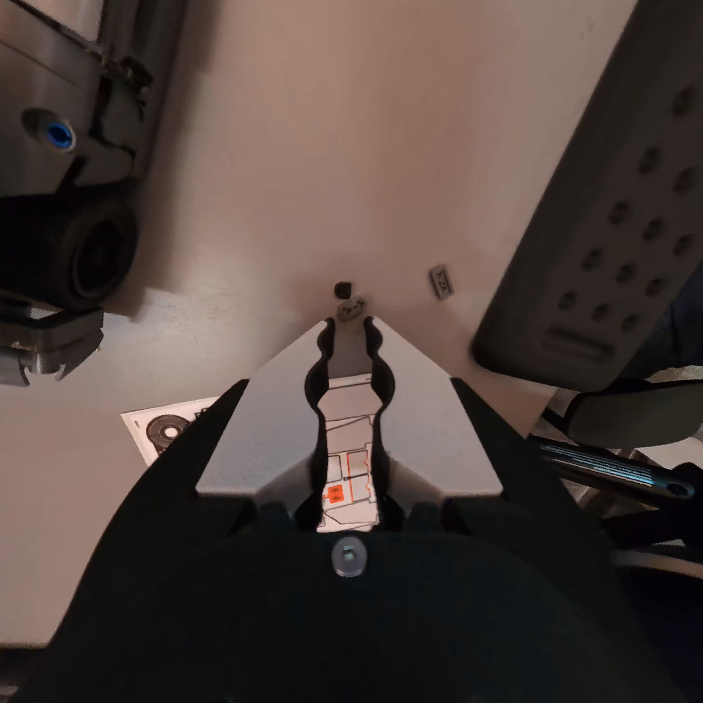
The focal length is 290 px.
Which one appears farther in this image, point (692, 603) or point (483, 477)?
point (692, 603)

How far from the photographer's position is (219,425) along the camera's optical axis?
0.078 metres

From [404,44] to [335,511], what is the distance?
25.5 cm

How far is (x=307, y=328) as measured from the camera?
6.02 inches

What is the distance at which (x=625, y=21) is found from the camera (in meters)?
0.124

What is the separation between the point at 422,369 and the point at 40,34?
122 millimetres

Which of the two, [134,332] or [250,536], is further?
[134,332]

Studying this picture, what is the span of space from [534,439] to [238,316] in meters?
0.271

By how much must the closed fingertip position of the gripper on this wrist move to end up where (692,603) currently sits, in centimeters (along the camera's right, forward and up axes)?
(19.2, 1.5, -15.8)

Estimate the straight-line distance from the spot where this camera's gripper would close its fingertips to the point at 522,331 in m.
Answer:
0.092

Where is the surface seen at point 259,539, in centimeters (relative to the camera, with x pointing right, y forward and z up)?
(-1.6, 5.1, -3.3)

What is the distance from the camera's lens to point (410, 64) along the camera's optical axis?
0.382 feet

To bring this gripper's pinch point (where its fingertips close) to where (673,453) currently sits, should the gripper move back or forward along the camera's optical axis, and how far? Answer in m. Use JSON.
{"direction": "forward", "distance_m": 1.063}

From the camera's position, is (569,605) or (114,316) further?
(114,316)

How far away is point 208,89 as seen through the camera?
0.355 feet

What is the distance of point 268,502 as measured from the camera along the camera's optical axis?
63 mm

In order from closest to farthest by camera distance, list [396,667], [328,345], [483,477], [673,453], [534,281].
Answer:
[396,667]
[483,477]
[328,345]
[534,281]
[673,453]

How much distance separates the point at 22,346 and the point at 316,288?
0.342 ft

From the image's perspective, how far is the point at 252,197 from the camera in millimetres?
125

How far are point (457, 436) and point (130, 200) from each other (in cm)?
14.5

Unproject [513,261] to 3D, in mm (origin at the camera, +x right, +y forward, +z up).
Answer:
(86, 157, 48)

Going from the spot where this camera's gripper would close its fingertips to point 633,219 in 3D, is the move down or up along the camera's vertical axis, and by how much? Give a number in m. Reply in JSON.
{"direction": "up", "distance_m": 0.047}

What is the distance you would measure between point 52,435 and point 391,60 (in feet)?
0.758

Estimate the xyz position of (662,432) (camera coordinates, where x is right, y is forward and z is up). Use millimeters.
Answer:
(418, 396, -109)

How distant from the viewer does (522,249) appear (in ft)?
0.504

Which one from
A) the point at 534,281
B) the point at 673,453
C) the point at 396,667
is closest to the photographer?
the point at 396,667

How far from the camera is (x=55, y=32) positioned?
0.065 metres
